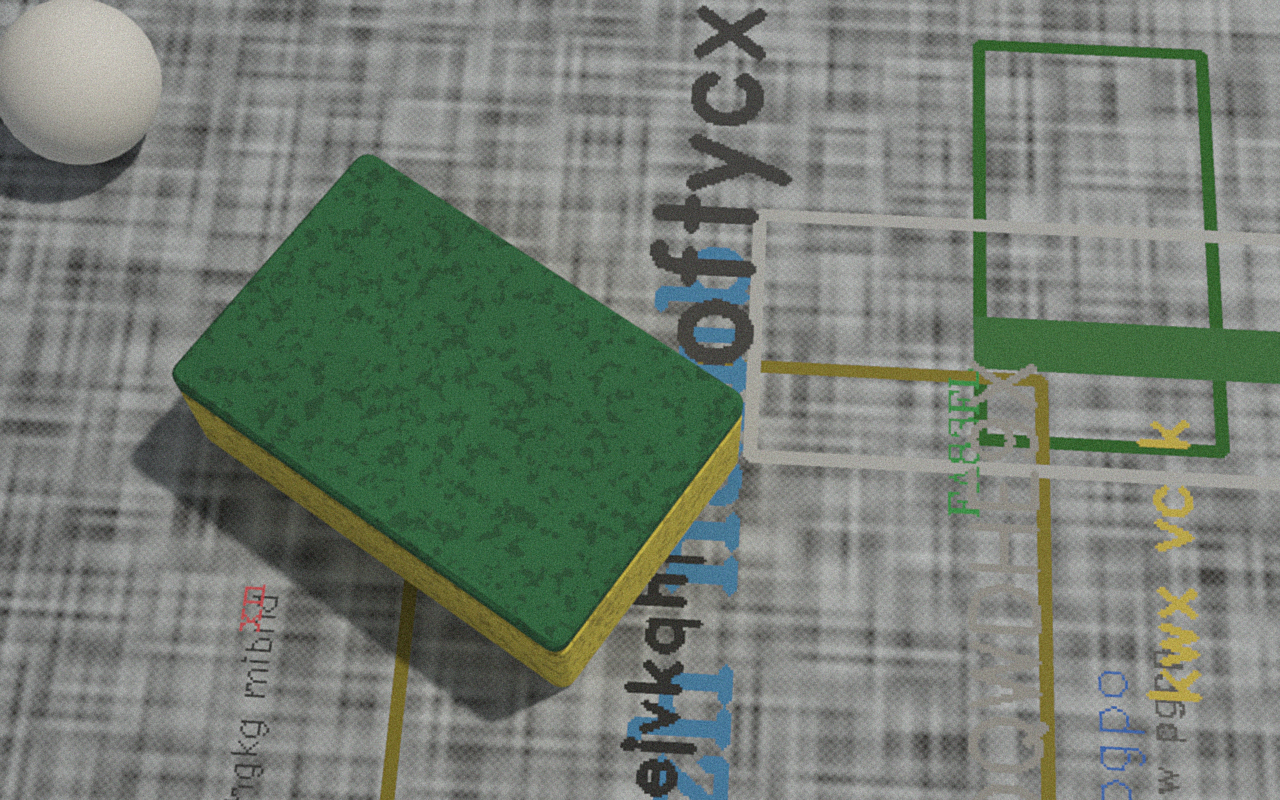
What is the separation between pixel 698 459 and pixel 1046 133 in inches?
5.45

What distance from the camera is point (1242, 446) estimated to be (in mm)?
462

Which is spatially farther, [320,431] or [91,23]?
[91,23]

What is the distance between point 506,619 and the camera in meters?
0.413

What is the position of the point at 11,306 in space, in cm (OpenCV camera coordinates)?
(-15.2, -2.3, 47.9)

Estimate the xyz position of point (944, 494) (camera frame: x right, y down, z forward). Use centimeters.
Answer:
(7.0, 2.2, 45.8)

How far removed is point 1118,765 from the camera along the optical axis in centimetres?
43.4

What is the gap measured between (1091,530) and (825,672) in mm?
70

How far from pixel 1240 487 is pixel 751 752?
5.10 inches

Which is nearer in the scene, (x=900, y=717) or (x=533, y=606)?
(x=533, y=606)

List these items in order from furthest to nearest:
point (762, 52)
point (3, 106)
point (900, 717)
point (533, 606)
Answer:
point (762, 52), point (3, 106), point (900, 717), point (533, 606)

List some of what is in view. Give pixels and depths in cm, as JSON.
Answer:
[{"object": "sponge", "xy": [464, 415], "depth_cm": 42.7}]

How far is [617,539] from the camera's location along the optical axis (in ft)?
1.366

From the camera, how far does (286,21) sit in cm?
50.9

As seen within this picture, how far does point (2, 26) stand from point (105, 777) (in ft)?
0.654

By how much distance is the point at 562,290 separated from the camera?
439mm

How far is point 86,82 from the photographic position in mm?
462

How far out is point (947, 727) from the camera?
43.7cm
